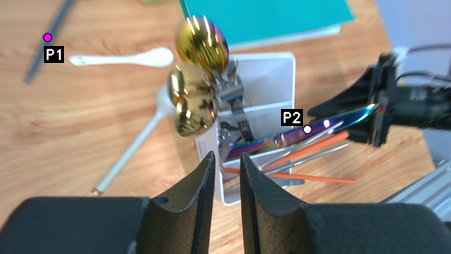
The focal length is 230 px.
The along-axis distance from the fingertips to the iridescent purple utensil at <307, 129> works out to 87 mm.
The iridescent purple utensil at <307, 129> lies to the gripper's right.
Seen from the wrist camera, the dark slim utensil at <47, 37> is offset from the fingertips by 229 mm to the left.
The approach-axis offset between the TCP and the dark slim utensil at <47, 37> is 188 mm.
